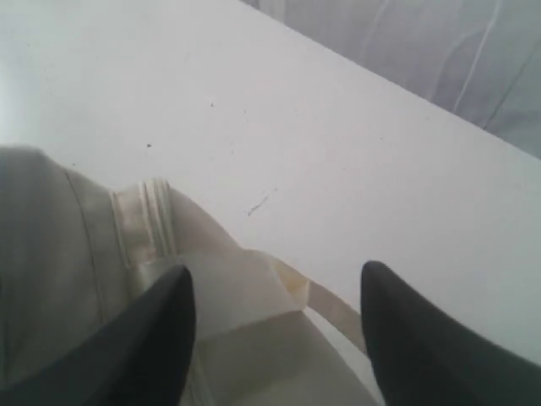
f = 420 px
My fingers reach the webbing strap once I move 2 inches to the right, 5 inches down and 7 inches forward.
